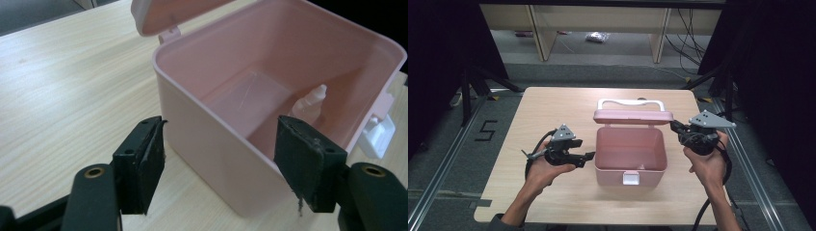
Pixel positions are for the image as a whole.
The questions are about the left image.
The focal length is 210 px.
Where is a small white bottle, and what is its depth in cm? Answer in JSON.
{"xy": [310, 103], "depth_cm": 24.2}
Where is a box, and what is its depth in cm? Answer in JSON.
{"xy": [212, 144], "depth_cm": 16.9}
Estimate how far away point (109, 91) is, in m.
0.306
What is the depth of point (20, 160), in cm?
23.4
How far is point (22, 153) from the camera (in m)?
0.239
